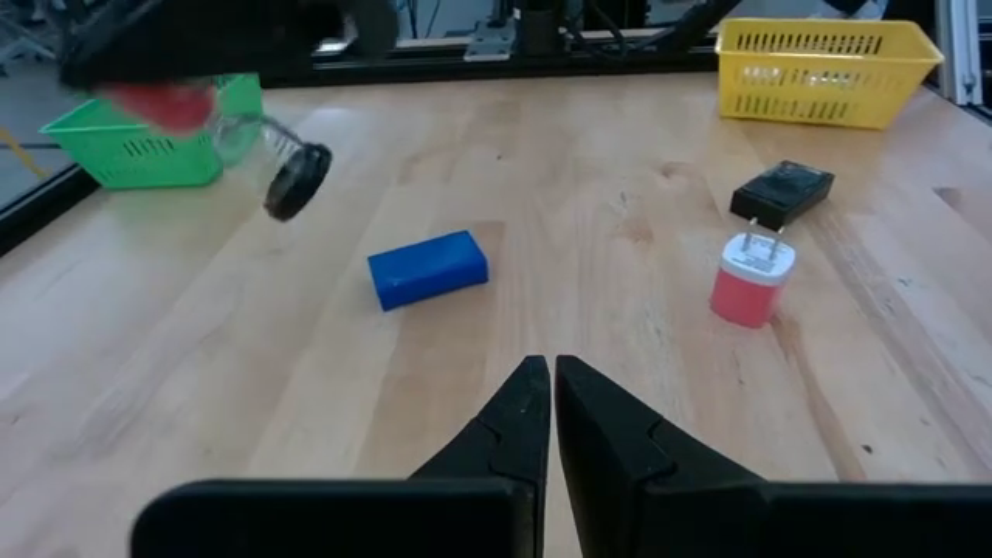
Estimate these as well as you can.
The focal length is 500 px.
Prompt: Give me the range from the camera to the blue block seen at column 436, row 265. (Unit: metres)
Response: 0.276

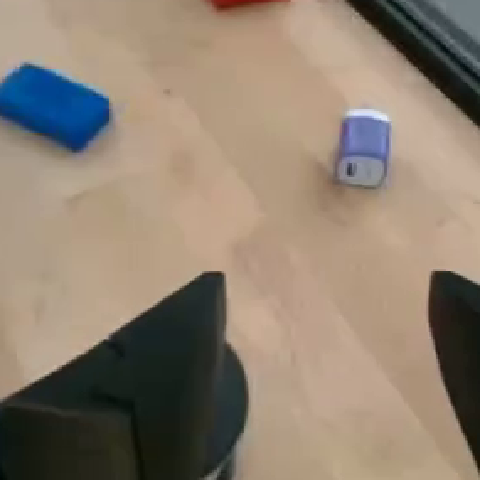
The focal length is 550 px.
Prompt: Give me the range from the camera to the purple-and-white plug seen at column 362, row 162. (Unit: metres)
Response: 0.301

